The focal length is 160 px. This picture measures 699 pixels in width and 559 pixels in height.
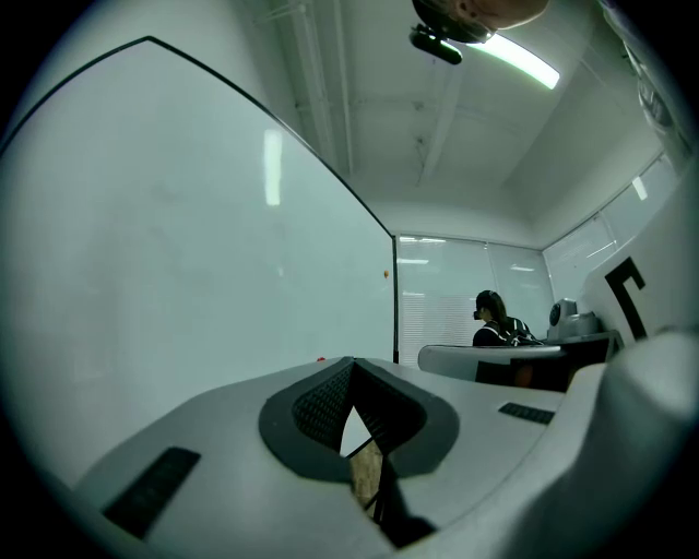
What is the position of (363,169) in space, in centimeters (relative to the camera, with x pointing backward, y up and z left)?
(-230.8, 169.9, -17.9)

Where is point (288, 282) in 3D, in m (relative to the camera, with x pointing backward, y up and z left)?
(-0.310, -0.008, 0.123)

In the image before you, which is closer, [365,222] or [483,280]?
[365,222]

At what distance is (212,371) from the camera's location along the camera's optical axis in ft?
0.56

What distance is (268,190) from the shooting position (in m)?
0.29

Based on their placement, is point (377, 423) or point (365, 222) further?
point (365, 222)

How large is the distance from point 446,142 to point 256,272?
110.65 inches

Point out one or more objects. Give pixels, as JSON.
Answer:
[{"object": "whiteboard", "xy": [164, 274]}]

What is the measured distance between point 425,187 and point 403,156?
562 millimetres

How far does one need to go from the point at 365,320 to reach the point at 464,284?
183.3 centimetres

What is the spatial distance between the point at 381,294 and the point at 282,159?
1.817 ft

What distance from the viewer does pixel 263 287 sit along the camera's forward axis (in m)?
0.27

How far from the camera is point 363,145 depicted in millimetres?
1953

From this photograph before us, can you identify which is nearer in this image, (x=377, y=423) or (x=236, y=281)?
(x=377, y=423)

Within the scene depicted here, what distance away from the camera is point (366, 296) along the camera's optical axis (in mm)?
551

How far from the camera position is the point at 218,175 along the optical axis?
0.677 feet

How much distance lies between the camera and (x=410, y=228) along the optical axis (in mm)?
2009

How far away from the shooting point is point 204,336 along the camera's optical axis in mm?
175
